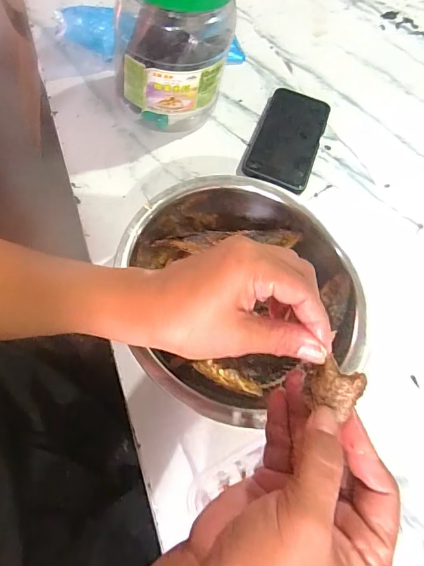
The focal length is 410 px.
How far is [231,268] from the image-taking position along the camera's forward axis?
0.247m

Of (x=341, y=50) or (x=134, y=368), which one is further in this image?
(x=341, y=50)

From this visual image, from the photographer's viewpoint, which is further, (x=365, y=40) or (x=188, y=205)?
(x=365, y=40)

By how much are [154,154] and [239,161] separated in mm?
109

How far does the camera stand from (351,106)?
0.585 m

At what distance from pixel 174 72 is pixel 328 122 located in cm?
25.2

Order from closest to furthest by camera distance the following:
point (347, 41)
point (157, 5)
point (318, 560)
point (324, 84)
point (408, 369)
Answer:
point (318, 560) < point (157, 5) < point (408, 369) < point (324, 84) < point (347, 41)

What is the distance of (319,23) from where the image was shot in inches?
26.16

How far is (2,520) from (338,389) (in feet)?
0.749

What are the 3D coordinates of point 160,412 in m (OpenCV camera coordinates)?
(-0.050, 0.099, 0.391)

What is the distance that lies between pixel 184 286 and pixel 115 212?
22.9cm

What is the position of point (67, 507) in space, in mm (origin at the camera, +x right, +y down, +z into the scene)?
(-124, 170, 382)

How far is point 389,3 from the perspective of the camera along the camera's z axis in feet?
2.386

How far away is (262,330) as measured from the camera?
0.265m

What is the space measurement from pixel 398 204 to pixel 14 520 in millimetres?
496

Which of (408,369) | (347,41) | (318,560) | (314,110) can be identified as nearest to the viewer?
(318,560)

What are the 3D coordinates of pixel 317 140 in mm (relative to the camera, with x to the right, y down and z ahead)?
(133, -193, 522)

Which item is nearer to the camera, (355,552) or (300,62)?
(355,552)

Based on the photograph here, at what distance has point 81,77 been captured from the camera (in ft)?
1.690

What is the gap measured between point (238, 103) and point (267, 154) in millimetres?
103

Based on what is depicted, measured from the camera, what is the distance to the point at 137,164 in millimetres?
477

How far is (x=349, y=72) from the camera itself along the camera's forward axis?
2.019ft

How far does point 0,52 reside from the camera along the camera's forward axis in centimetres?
143.1
